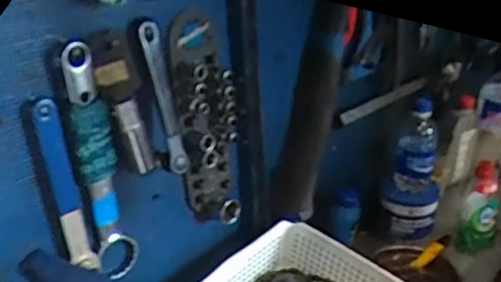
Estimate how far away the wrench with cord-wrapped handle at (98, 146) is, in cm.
57.1
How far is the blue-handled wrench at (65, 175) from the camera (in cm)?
54.5
